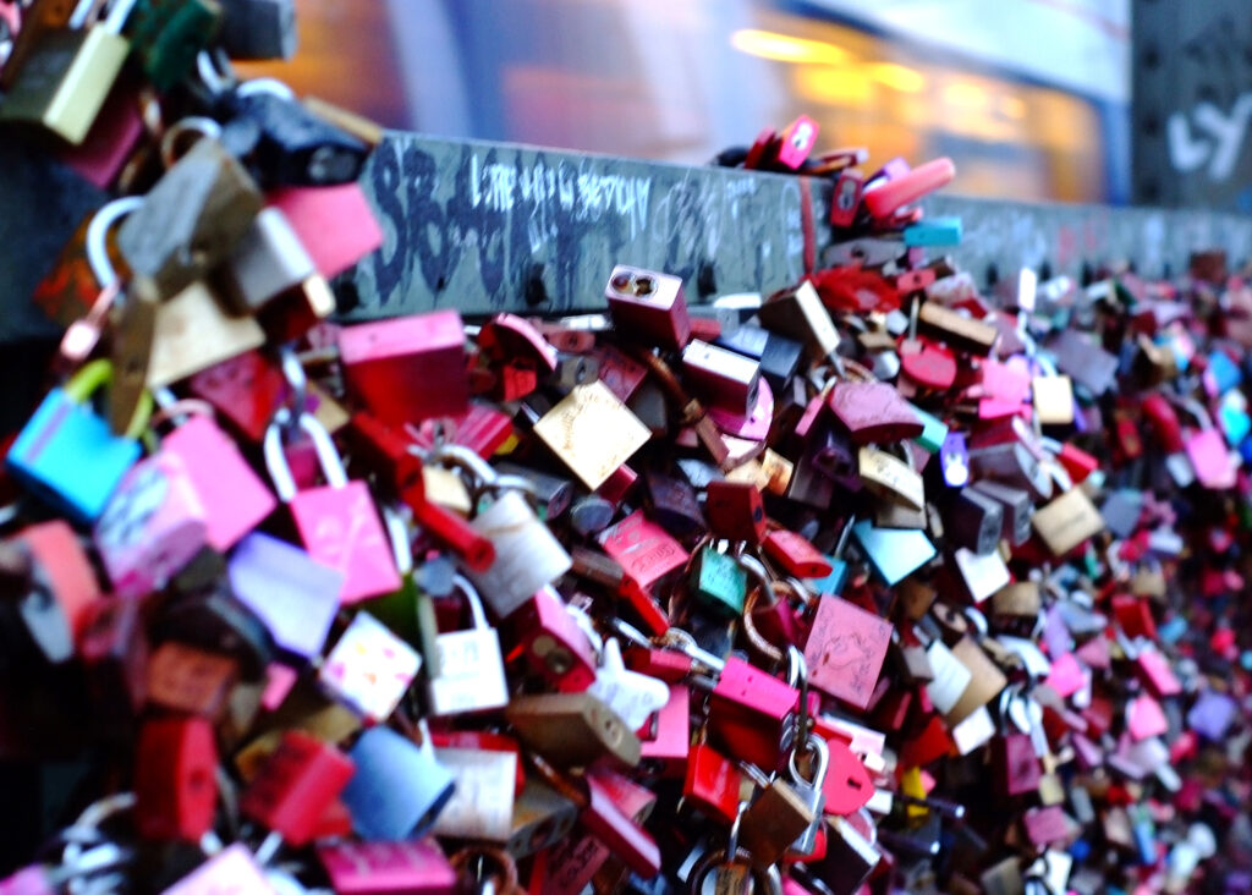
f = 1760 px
Distance between the silver padlock at (468,665) and the black padlock at (290,142) please
I need it in cm.
Answer:
distance from the silver padlock at (468,665) to the black padlock at (290,142) is roughly 20.6 cm
Can the hand, opened 8.3 cm, get around the red padlock at (408,364)? (yes/no)
Answer:
yes
Pick the farther one: the engraved padlock at (150,526) or the silver padlock at (468,665).
Answer:
Given the engraved padlock at (150,526) and the silver padlock at (468,665), the farther one from the lens is the silver padlock.
Camera distance of the purple padlock at (287,591) in cm?
Answer:
The camera depth at the purple padlock at (287,591) is 59.7 cm.
Work out how far the padlock at (335,516) is from the engraved padlock at (150,526). I need it in cm.
Answer:
The straight-line distance between the padlock at (335,516) and the engraved padlock at (150,526) is 7.2 cm.
